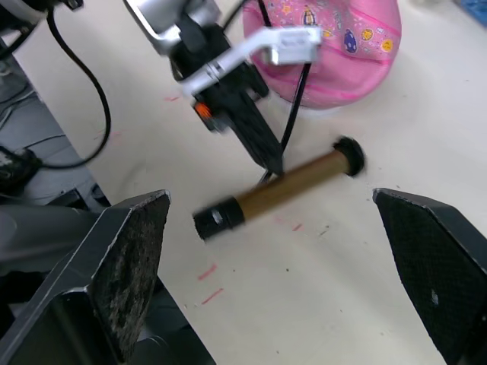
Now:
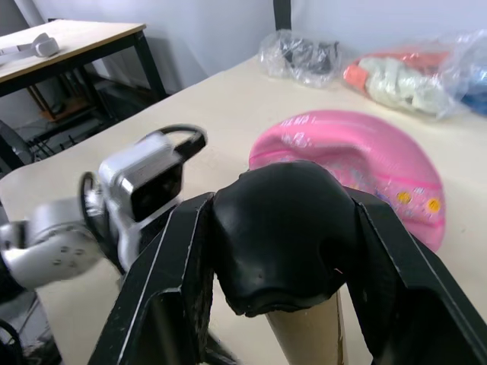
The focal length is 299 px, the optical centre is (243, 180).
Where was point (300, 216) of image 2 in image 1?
moved
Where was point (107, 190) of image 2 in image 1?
out of view
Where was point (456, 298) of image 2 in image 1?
on the gripper
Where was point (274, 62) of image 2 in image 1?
out of view
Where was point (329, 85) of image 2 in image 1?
out of view
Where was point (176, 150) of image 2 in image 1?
out of view
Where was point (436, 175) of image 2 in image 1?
[398, 22]
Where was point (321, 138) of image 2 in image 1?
out of view
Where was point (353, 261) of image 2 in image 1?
on the gripper
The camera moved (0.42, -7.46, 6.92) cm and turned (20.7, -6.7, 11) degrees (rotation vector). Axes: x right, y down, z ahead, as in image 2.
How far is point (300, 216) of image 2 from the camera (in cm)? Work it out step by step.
Same point in image 1: it moved, so can't triangulate
Depth ≈ 7.1 cm
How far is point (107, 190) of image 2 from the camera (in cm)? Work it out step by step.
Same point in image 1: out of view, so can't triangulate
Depth ≈ 19.7 cm
